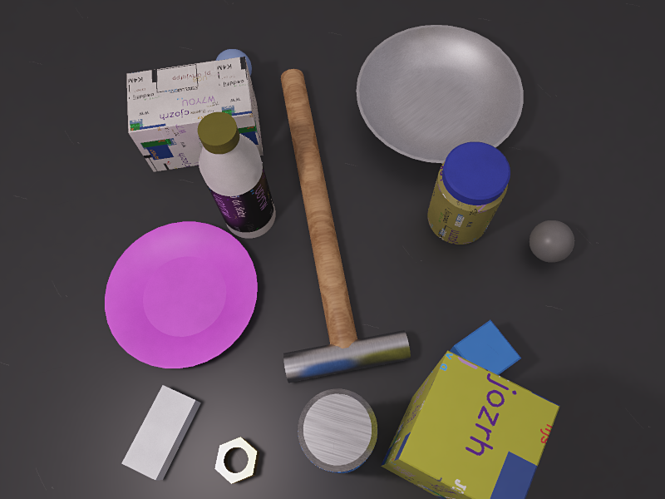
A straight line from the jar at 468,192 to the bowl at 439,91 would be 19.7 centimeters long.
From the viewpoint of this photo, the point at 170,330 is 54.3 centimeters away.
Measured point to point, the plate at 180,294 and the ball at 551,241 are 34.8 centimeters apart.
